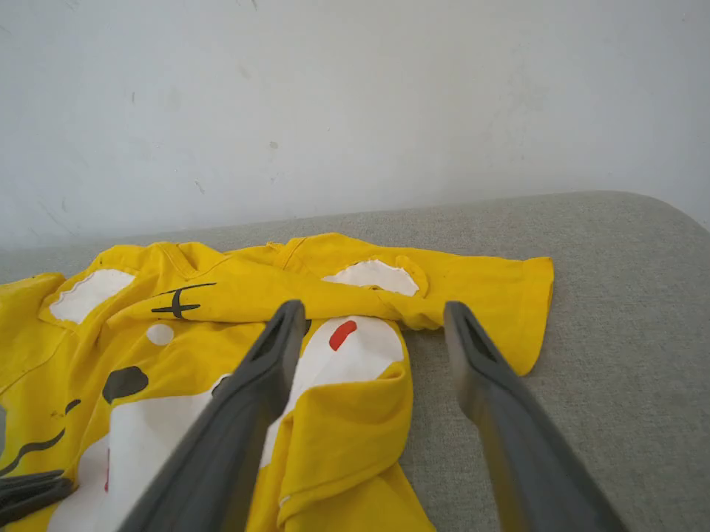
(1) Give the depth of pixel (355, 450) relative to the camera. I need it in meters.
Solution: Maybe 0.159 m.
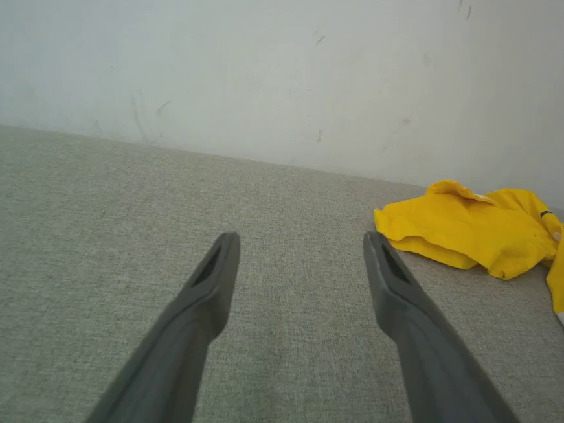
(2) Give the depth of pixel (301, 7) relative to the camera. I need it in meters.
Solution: Maybe 0.378 m.
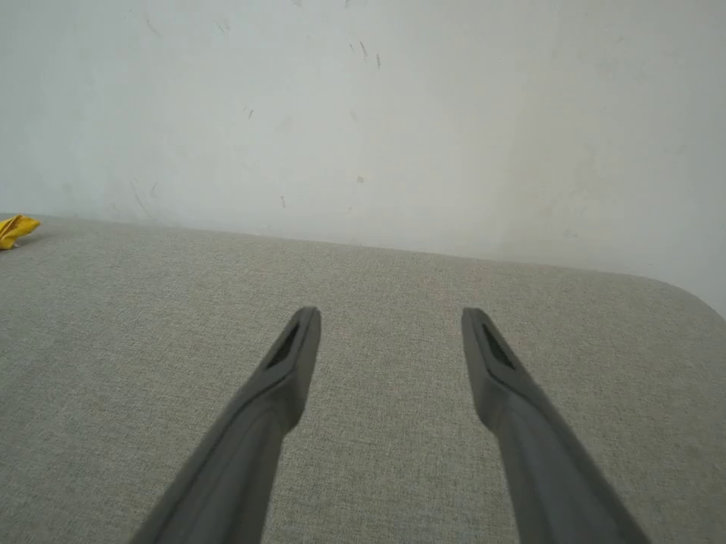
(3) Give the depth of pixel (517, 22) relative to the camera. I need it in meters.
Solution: Maybe 0.389 m.
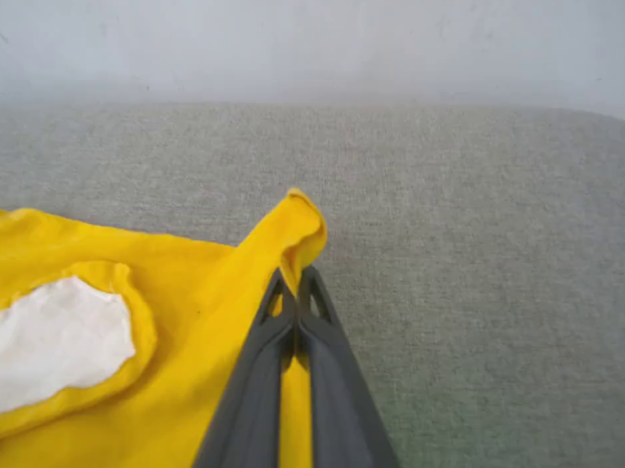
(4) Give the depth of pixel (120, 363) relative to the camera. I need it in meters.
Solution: Maybe 0.138 m.
